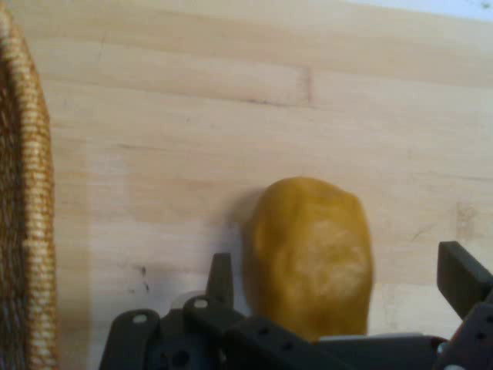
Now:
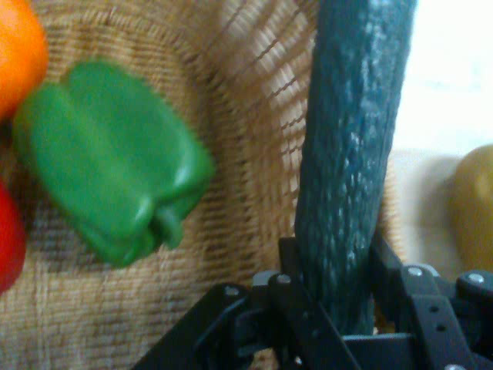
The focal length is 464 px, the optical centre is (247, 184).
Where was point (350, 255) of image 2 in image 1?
out of view
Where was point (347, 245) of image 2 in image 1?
out of view
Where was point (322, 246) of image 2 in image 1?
out of view
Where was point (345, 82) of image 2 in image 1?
out of view
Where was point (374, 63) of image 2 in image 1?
out of view
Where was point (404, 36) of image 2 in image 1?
out of view
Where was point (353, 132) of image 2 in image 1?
out of view
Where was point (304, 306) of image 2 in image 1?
on the gripper
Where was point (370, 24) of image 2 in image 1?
out of view
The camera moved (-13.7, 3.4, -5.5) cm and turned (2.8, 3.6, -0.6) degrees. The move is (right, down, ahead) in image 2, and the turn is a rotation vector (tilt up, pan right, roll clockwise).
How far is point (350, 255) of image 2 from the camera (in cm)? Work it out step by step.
In image 1: out of view, so can't triangulate
Depth by eye ≈ 15.4 cm
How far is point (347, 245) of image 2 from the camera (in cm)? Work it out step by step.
In image 1: out of view, so can't triangulate
Depth by eye ≈ 15.3 cm
